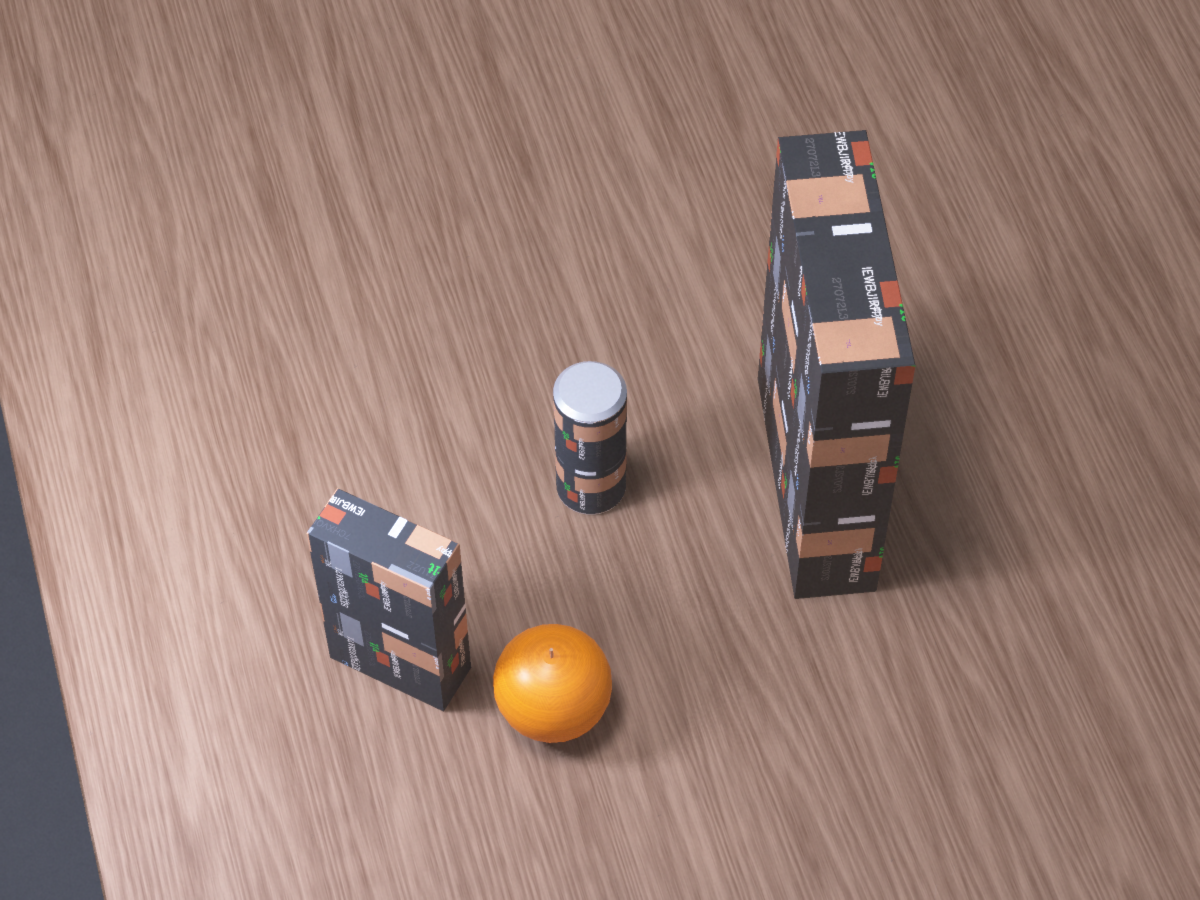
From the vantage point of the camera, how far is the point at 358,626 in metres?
1.82

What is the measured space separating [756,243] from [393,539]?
0.50m

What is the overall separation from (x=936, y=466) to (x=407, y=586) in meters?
0.47

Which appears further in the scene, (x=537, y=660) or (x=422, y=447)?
(x=422, y=447)

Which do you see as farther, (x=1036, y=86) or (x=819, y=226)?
(x=1036, y=86)

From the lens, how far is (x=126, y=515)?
1.96 m

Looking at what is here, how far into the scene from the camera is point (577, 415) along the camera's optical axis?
1.84m

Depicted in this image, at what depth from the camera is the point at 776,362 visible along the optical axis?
1.89 metres

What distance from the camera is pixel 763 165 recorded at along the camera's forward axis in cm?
214.0

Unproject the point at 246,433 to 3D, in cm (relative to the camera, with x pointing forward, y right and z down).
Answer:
(199.6, -27.3, -1.3)

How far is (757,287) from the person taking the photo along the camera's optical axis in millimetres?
2071

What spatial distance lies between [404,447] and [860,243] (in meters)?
0.44

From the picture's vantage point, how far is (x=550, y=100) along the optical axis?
2180mm

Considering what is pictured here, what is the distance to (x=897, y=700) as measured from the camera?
6.125 ft

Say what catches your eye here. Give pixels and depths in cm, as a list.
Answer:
- can [590, 437]: 186.1 cm

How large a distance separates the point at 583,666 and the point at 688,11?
0.69 metres

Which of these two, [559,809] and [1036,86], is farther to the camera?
[1036,86]

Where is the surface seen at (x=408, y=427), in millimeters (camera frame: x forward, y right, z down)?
(1998, -148, -17)
